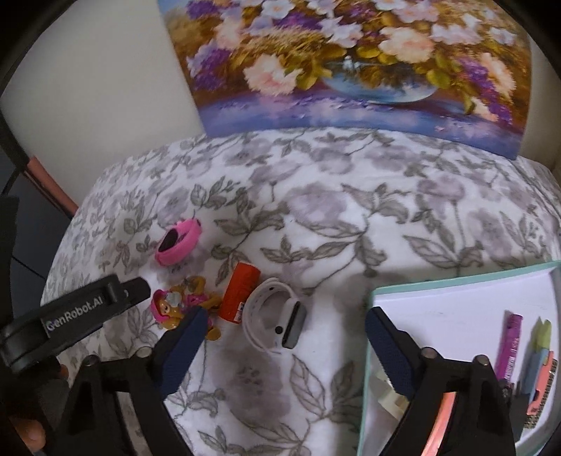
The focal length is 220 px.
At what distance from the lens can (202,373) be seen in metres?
0.163

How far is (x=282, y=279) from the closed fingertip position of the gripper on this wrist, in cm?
6.3

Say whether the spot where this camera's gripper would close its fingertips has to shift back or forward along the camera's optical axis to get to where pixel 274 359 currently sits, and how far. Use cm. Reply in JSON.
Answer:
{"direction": "forward", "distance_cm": 3.0}

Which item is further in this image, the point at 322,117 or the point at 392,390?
the point at 322,117

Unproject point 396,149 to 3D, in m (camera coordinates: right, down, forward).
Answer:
(0.149, -0.130, 0.240)

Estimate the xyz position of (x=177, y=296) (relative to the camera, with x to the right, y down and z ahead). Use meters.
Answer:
(-0.097, 0.045, 0.175)

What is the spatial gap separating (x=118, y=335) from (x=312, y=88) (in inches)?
16.80

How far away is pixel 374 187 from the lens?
0.218 m

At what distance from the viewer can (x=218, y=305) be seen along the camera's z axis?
17.2 centimetres

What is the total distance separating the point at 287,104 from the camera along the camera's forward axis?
0.277m

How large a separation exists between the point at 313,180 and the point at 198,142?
26.5cm

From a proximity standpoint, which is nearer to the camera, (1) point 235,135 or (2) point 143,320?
(2) point 143,320

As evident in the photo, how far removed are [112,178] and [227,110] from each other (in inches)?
15.64

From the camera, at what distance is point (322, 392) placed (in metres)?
0.138

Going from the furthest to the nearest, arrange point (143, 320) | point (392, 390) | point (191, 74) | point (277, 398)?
point (191, 74)
point (143, 320)
point (277, 398)
point (392, 390)

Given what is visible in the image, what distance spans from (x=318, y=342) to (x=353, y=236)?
10.1 centimetres

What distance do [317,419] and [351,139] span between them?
1.068 feet

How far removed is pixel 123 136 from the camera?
414 millimetres

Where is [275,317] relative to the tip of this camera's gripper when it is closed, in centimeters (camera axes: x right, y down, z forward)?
(-0.9, 2.4, 4.7)

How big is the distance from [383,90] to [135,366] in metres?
0.361

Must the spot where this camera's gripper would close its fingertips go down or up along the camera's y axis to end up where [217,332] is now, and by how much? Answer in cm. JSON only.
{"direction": "down", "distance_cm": 3.1}

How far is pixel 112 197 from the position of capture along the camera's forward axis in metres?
0.369

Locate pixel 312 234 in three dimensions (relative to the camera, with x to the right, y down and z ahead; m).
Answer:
(0.027, -0.012, 0.207)

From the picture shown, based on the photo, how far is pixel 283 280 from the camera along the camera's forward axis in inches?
7.53

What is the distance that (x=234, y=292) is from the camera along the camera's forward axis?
171 millimetres

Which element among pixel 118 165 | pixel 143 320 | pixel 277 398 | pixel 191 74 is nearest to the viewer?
pixel 277 398
